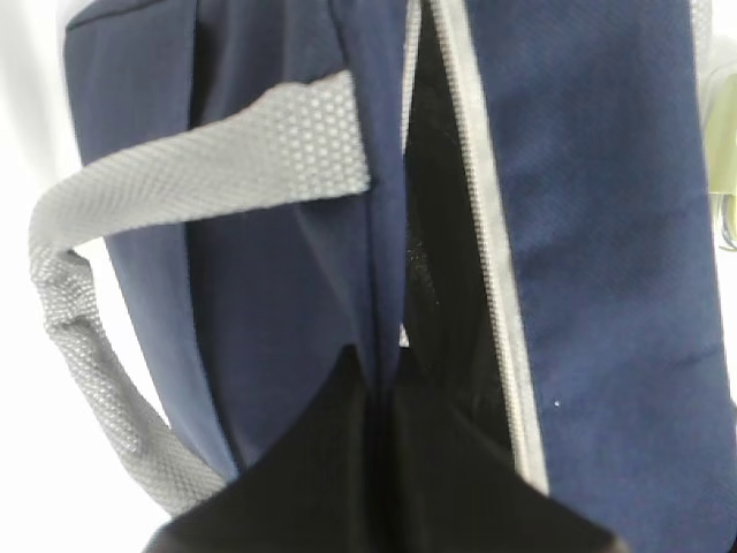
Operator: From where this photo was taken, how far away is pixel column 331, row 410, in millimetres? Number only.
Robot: 89
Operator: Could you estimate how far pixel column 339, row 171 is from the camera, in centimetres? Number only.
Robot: 10.4
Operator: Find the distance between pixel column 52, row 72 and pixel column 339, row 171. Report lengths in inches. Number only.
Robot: 9.1
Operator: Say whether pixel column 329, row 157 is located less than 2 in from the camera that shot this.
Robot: No.
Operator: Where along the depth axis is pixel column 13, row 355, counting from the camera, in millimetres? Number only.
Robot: 277
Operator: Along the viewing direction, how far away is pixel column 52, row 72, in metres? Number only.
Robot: 0.270
